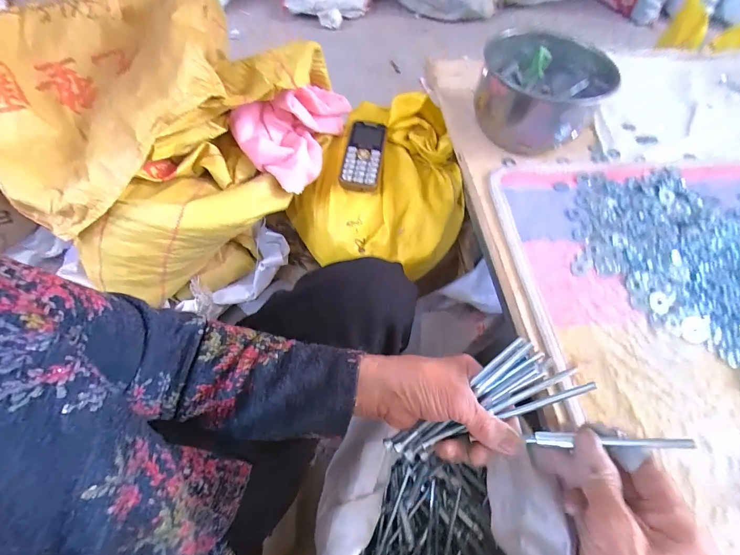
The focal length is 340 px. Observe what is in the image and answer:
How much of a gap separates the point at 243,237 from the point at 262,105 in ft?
0.668

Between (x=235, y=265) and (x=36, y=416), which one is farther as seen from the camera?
(x=235, y=265)

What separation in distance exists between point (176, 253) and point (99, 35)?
1.044 ft

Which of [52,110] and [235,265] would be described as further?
[235,265]

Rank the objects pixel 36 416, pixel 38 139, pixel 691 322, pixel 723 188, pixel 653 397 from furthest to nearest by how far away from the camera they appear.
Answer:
pixel 723 188 > pixel 38 139 > pixel 691 322 > pixel 653 397 > pixel 36 416

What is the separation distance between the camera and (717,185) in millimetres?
472

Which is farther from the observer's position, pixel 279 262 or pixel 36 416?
pixel 279 262

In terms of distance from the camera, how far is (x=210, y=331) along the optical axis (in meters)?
0.318

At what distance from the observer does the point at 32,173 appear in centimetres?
38.4

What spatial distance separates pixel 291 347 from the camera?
1.029 feet

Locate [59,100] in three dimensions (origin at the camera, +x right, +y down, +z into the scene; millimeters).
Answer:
(-386, -220, 420)

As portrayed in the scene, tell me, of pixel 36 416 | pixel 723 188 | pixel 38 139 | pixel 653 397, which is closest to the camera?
pixel 36 416

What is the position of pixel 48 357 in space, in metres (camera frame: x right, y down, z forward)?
(-0.175, 0.044, 0.185)

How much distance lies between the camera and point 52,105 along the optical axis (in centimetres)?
41.7

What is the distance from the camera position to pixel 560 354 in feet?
1.055

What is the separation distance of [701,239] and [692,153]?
20.7cm

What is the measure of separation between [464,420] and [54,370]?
265 millimetres

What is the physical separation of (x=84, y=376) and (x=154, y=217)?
0.867 feet

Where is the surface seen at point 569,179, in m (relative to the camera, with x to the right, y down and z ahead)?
(0.262, -0.130, 0.446)

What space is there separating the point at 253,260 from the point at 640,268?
0.538 metres

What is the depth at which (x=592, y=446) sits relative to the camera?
9.15 inches

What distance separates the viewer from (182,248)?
1.466 feet

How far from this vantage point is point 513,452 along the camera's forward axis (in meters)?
0.257
